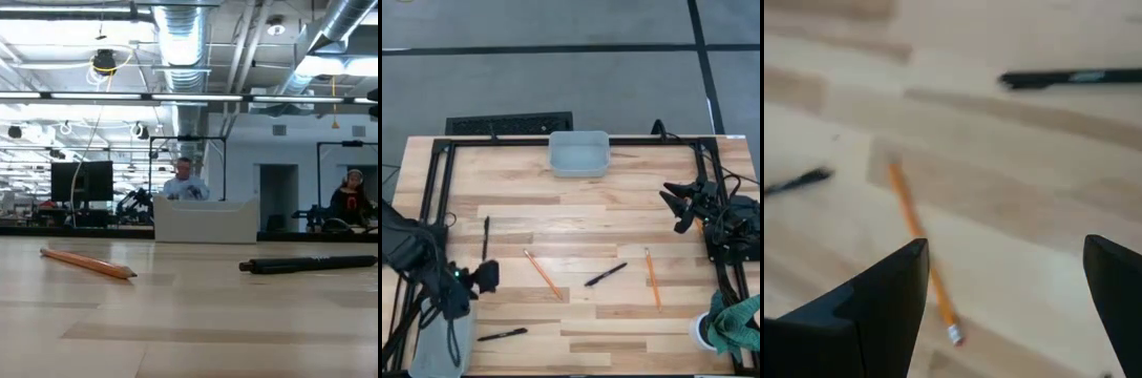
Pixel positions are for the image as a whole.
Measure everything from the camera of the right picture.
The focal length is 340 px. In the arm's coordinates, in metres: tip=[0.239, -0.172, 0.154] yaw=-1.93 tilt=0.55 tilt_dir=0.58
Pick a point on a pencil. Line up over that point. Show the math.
Pencil: pixel (911, 217)
Where the gripper would land: (1085, 211)
Gap right in the picture ≈ -0.158 m
Gap up in the picture ≈ -0.012 m
Picture right, in the arm's axes = (cos(yaw), sin(yaw)) = (cos(-1.93), sin(-1.93)) = (-0.352, -0.936)
Picture up, in the arm's axes = (-sin(yaw), cos(yaw)) = (0.936, -0.352)
Move = gap right · picture right + gap up · picture up = -0.158 · (-0.352, -0.936) + (-0.012) · (0.936, -0.352) = (0.044, 0.152) m
Target = tip + move = (0.239, -0.172) + (0.044, 0.152) = (0.283, -0.020) m
Distance to move = √(0.044² + 0.152²) = 0.158 m
Already lined up (within 0.02 m)? 0.158 ≥ 0.02, so no
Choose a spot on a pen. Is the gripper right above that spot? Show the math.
Pen: pixel (1102, 77)
Where the gripper would land: (1085, 211)
Gap right in the picture ≈ 0.013 m
Gap up in the picture ≈ 0.097 m
Picture right, in the arm's axes = (cos(yaw), sin(yaw)) = (cos(-1.93), sin(-1.93)) = (-0.352, -0.936)
Picture up, in the arm's axes = (-sin(yaw), cos(yaw)) = (0.936, -0.352)
Move = gap right · picture right + gap up · picture up = 0.013 · (-0.352, -0.936) + 0.097 · (0.936, -0.352) = (0.086, -0.046) m
Target = tip + move = (0.239, -0.172) + (0.086, -0.046) = (0.325, -0.218) m
Distance to move = √(0.086² + (-0.046)²) = 0.098 m
Lined up (within 0.02 m)? 0.098 ≥ 0.02, so no
